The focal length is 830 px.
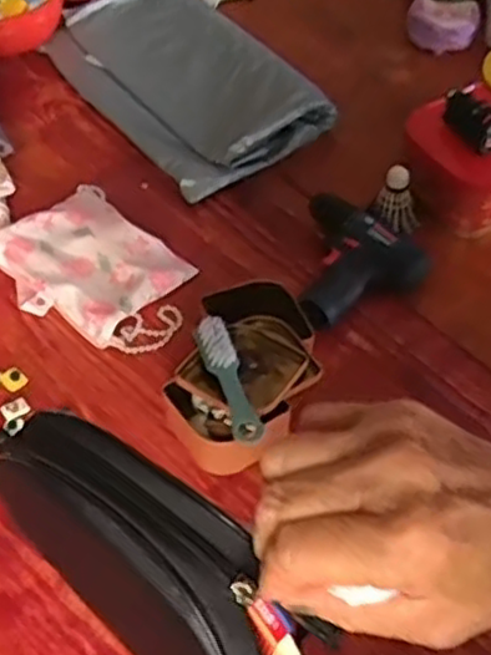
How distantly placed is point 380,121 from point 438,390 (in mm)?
397

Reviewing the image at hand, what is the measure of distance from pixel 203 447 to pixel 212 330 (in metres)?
0.121

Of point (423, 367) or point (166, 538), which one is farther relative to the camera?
point (423, 367)

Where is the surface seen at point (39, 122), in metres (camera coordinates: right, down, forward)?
(-0.281, -0.278, 1.148)

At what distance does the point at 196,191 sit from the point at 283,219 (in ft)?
0.378

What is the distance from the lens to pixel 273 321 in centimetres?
85.3

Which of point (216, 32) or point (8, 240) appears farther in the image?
point (216, 32)

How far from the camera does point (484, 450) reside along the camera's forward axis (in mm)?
287

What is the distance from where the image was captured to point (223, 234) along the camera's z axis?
3.393 ft

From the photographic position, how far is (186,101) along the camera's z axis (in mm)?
1120

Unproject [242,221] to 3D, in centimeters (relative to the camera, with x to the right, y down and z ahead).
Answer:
(-0.4, -13.3, 105.3)

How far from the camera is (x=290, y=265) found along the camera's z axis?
1.010 meters

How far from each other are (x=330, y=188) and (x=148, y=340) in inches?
12.02

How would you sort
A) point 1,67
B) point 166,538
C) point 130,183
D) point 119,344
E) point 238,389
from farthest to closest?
point 1,67
point 130,183
point 119,344
point 238,389
point 166,538

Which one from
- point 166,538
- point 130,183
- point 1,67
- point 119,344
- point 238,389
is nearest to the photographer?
point 166,538

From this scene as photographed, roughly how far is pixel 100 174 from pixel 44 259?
176 millimetres

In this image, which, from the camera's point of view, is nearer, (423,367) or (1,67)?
(423,367)

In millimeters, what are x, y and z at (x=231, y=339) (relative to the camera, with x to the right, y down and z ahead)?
(-14, 12, 828)

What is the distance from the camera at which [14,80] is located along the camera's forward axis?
1.211 meters

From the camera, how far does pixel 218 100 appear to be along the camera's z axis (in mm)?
1103

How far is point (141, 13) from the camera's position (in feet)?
4.004

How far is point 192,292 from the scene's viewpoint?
3.143 feet

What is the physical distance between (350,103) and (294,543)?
95.5cm
